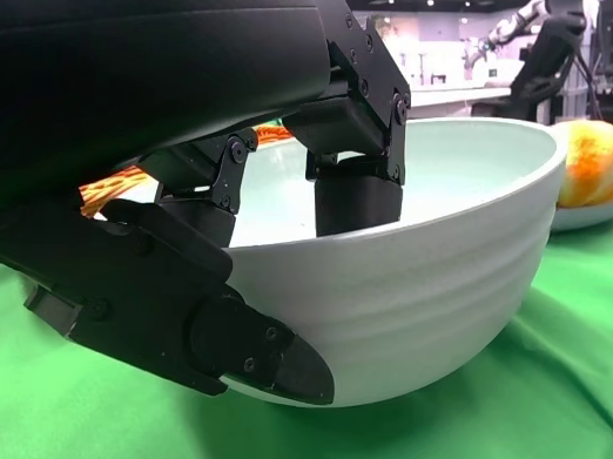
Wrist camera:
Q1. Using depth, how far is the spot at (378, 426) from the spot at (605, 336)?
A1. ~12.1cm

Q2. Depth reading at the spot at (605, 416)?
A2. ~17.3cm

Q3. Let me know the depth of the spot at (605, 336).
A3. ~21.1cm

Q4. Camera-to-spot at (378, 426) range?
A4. ~18.4cm

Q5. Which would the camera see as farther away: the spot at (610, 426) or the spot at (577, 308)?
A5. the spot at (577, 308)

